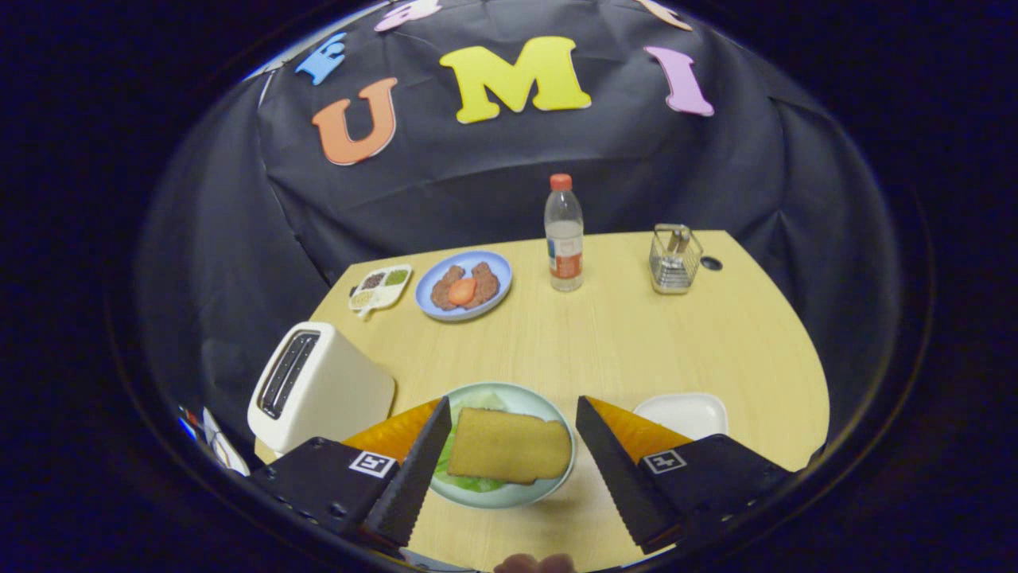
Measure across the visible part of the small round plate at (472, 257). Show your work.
Actual size ≈ 21.0 cm
Opposite edges: (418, 305), (510, 267)
Size in pixels = √((510 − 418)² + (305 − 267)²) = 100 px
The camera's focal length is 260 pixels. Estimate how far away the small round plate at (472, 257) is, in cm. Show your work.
Depth = focal length × actual size / size in pixels = 260 × 21.0 / 100 = 54.6 cm
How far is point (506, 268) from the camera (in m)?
0.531
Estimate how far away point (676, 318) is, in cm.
37.4
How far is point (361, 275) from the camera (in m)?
0.683
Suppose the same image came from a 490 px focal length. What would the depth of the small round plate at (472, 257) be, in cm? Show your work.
Depth = focal length × actual size / size in pixels = 490 × 21.0 / 100 = 102.9 cm
